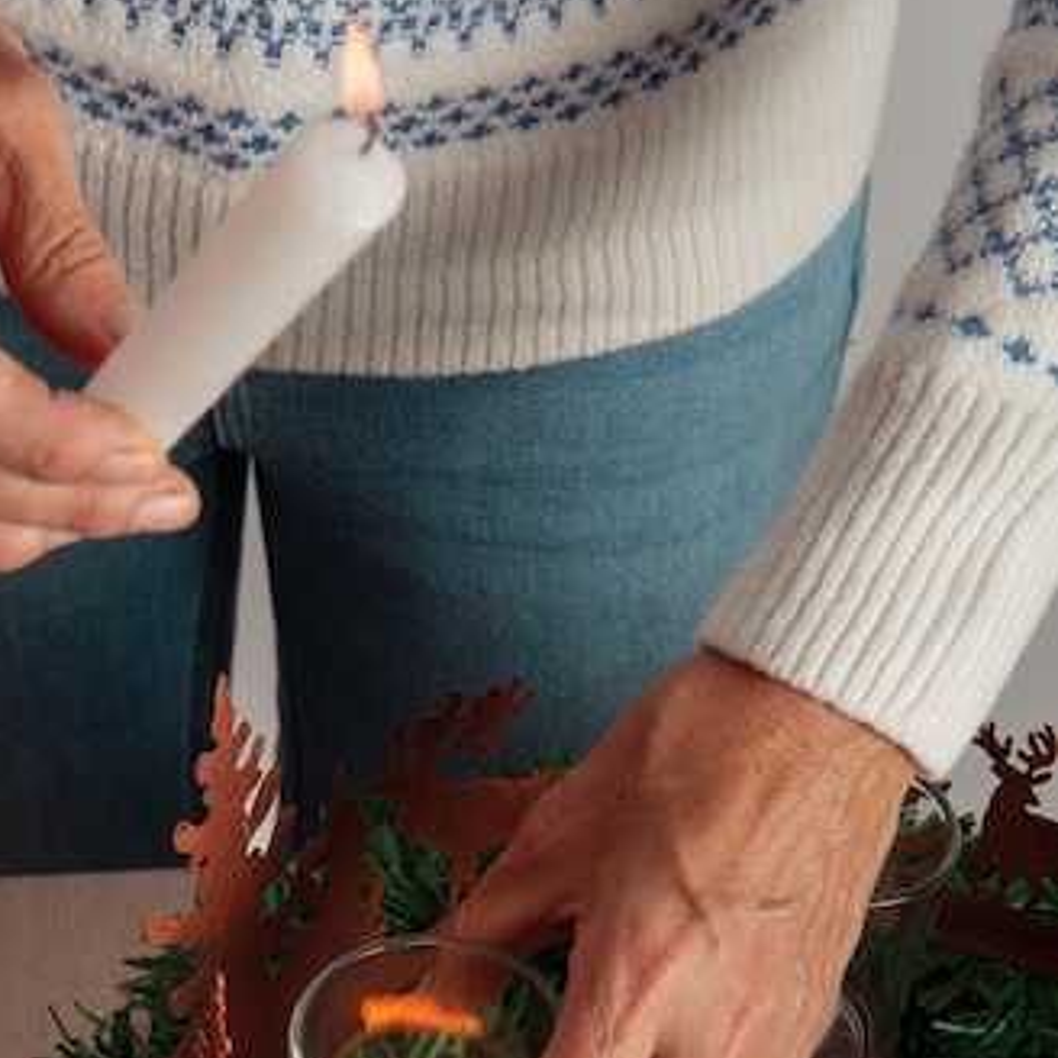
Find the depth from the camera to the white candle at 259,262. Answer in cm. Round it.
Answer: 67 cm
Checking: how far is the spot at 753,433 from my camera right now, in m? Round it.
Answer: 1.12 m
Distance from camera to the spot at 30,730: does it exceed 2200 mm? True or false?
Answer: False
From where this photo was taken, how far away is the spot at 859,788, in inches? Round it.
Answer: 33 in
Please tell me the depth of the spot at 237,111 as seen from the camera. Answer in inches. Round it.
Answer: 39 in
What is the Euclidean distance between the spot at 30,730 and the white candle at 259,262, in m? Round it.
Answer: 0.53 m
